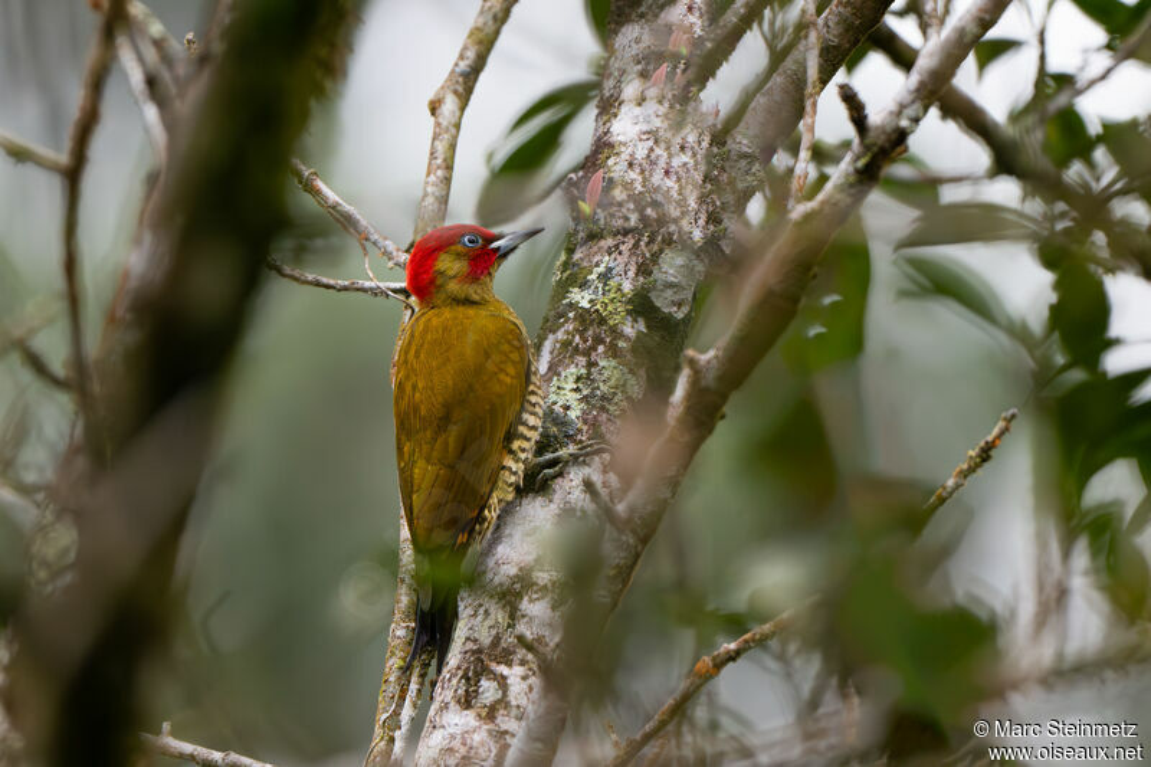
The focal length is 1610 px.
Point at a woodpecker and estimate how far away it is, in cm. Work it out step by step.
Location: (461, 415)
Edges: (439, 669), (469, 225)
Size in pixels = sqrt((469 - 439)^2 + (669 - 225)^2) = 445 px
Real size ≈ 20.0 cm
Distance = focal length * real size / size in pixels = 1610 * 20.0 / 445 = 72.4 cm
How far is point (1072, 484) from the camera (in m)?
0.504
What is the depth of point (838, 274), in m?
0.555
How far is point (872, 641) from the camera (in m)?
0.423
